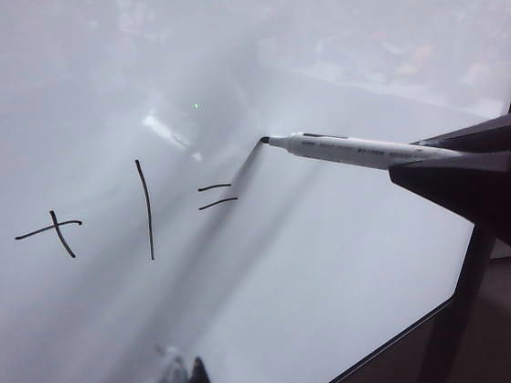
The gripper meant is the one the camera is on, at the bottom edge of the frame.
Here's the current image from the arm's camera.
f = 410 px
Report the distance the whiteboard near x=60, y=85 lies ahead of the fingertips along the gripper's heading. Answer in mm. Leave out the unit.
137
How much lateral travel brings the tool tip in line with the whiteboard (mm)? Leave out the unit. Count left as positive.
71
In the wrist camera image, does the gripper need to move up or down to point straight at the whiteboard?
up
